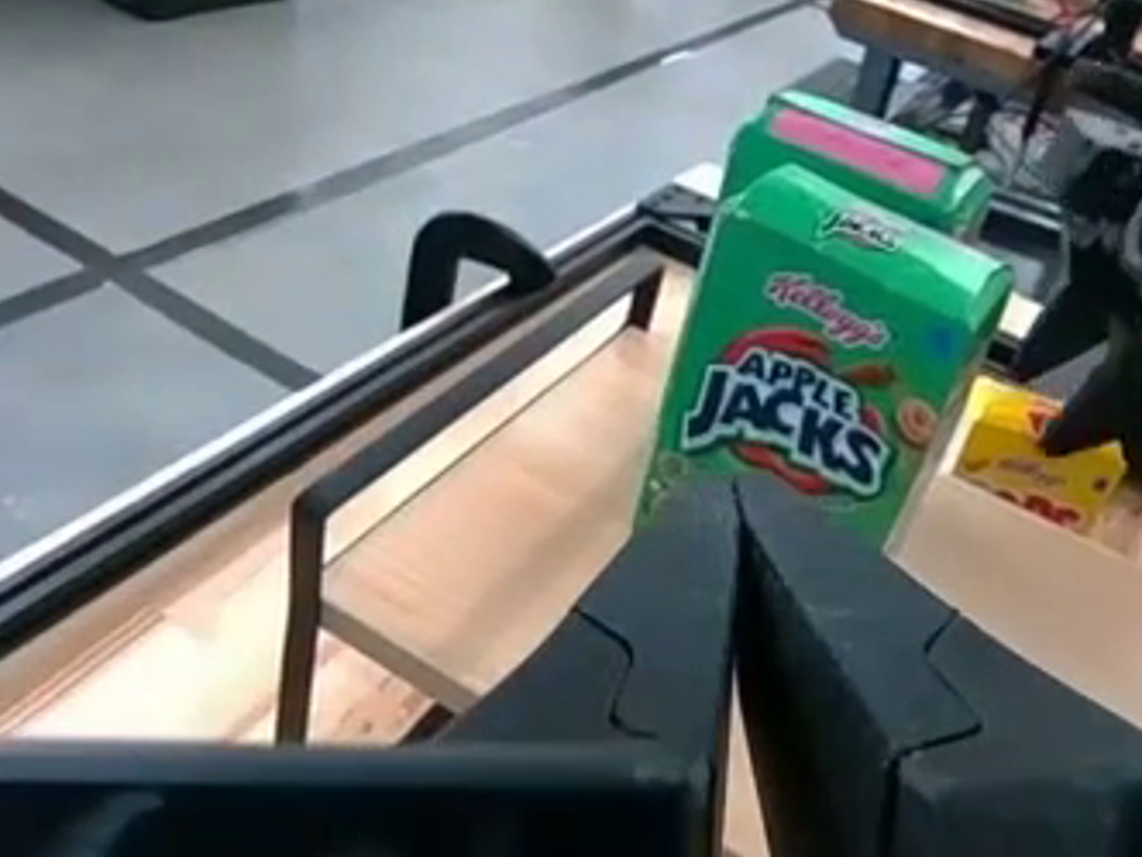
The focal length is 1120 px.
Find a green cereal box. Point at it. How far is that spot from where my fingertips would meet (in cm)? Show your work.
Where the fingertips would meet: pixel (743, 527), depth ≈ 11.0 cm
Green cereal box: pixel (844, 318), depth ≈ 28.7 cm
Forward = object depth - fingertip depth = 28.7 - 11.0 = 17.7 cm
Right of the fingertips ≈ 4.2 cm
Down from the fingertips ≈ -2.3 cm
Total distance = √(forward² + right² + down²) = √(17.7² + 4.2² + (-2.3)²) = 18.3 cm
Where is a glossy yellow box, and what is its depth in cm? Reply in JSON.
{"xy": [1050, 483], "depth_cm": 51.5}
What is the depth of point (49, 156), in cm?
267.8
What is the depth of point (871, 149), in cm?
33.8
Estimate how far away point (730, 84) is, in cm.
412.4
